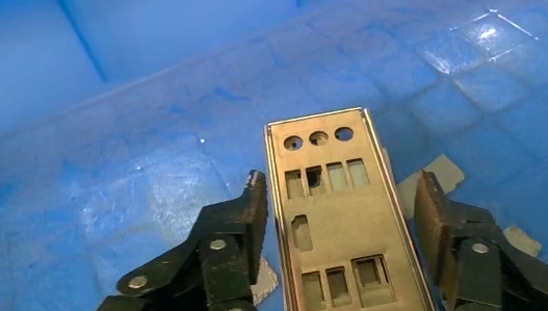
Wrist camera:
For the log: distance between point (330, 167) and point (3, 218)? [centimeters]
They're about 15.5 centimeters apart.
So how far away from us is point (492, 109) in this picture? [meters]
Depth: 0.215 meters.
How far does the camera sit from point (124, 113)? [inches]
The depth is 10.1 inches.
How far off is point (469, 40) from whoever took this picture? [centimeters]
About 25.2 centimeters.
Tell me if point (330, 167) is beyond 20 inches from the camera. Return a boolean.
false
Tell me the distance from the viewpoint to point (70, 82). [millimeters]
259 millimeters or so.
